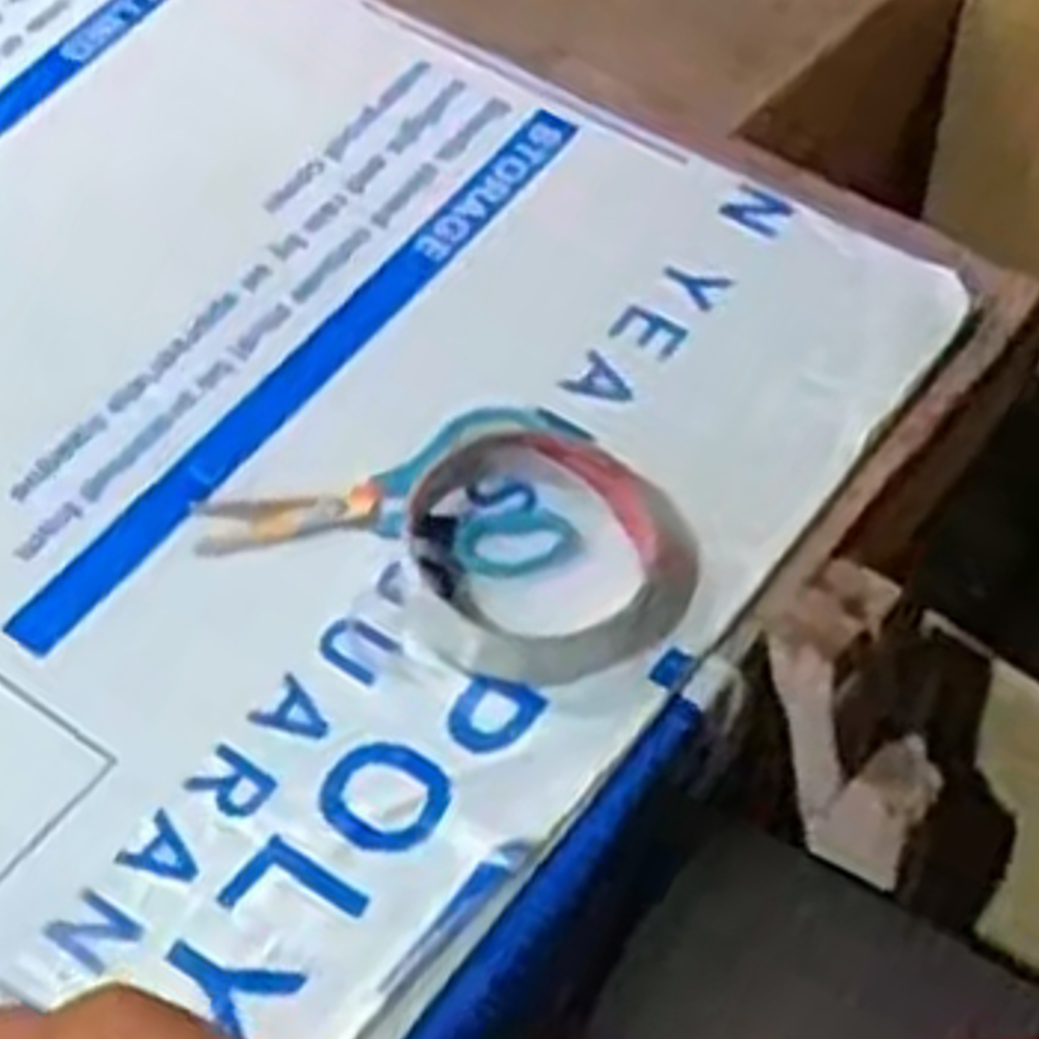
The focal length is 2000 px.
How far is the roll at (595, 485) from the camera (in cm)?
64.9
